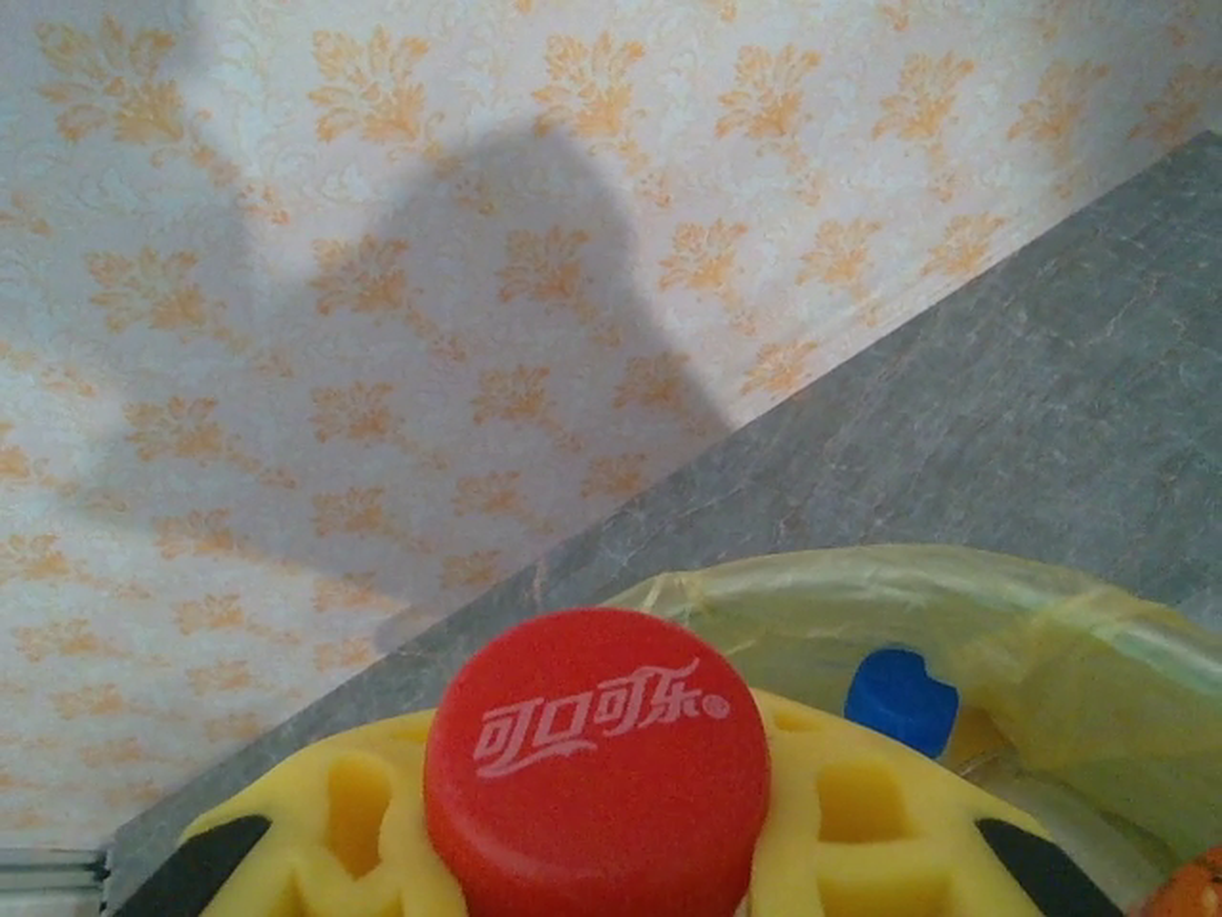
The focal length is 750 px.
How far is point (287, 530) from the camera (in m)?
0.497
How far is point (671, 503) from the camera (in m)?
0.566
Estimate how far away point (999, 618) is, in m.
0.171
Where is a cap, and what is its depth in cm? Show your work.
Location: (596, 753)
Endpoints: (424, 762), (768, 762)
Apparent span = 768 - 424 = 344 px
Actual span ~ 3.2 cm
Depth = focal length * actual span / apparent span = 750 * 3.2 / 344 = 7.0 cm
